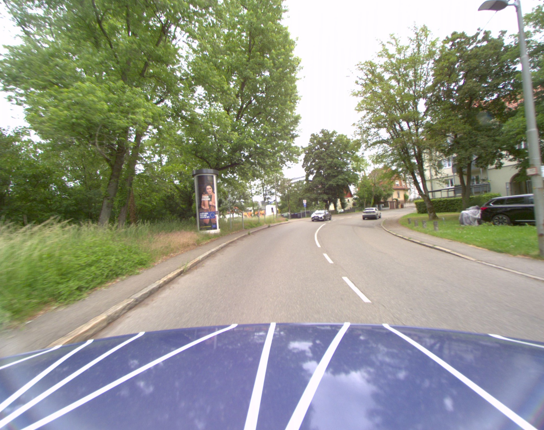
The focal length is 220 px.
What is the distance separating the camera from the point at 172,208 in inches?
906

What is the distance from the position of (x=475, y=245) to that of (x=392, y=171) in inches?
492

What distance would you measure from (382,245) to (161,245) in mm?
9599

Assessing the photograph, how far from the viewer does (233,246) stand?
10488 mm

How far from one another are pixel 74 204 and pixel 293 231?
16.6m

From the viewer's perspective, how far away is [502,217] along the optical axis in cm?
1193

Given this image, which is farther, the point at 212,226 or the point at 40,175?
the point at 40,175

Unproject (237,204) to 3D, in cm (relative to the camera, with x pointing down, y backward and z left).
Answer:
(-149, -3098, 493)

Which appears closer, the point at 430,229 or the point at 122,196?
the point at 430,229

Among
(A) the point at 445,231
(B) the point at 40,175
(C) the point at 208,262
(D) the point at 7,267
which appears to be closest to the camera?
(D) the point at 7,267

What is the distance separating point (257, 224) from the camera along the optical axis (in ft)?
69.2

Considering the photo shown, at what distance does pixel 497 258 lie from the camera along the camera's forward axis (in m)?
6.78

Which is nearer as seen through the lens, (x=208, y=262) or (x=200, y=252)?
(x=208, y=262)

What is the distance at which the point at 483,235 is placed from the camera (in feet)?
32.6

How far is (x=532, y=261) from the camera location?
19.8 ft

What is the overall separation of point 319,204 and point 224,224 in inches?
1228

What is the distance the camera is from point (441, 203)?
24864 mm

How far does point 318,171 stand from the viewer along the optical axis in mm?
43271

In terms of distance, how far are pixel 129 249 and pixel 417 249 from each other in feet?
34.7

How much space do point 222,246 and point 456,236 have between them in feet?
36.2

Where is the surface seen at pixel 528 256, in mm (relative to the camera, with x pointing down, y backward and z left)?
(1191, -6268, -7427)

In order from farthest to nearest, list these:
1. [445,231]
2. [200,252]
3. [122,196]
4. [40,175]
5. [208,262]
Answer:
[40,175], [122,196], [445,231], [200,252], [208,262]

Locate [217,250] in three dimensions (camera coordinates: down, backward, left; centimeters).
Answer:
(143, -879, 218)
